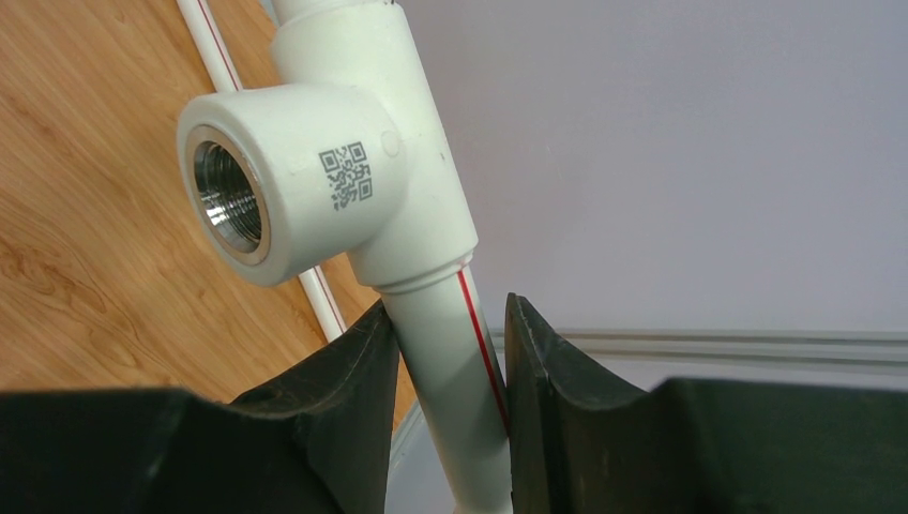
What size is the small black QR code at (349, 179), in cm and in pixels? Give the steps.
Actual size ≈ 1.1 cm
Endpoints: (340, 146), (356, 201)
Size in the image = √((356 - 340)² + (201 - 146)²) = 57 px
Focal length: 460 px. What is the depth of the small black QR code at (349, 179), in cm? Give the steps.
Distance = focal length · actual size / size in the image = 460 · 1.1 / 57 = 8.9 cm
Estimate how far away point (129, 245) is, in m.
0.396
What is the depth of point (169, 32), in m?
0.436
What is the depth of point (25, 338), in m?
0.340
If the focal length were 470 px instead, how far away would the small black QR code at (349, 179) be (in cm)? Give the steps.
Distance = focal length · actual size / size in the image = 470 · 1.1 / 57 = 9.1 cm
